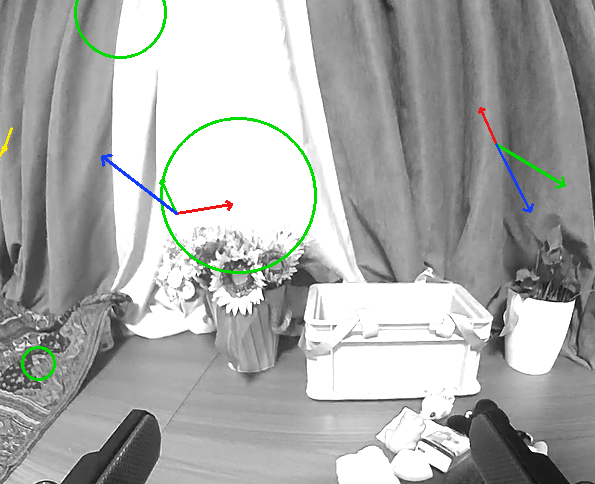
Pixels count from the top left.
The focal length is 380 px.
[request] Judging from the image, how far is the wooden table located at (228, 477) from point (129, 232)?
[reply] 58.3cm
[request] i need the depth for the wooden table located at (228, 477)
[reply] 39.5cm
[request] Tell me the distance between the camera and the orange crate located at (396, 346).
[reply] 52.9cm
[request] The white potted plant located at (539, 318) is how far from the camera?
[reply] 54.7cm
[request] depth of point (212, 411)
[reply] 54.0cm
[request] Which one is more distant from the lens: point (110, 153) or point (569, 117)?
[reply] Point (110, 153)
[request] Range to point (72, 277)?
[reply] 80.3cm
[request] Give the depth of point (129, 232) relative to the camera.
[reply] 78.8cm
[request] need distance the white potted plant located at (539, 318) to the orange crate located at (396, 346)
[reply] 27.9cm
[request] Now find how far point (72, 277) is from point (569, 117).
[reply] 113.5cm
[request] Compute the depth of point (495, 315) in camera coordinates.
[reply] 73.8cm
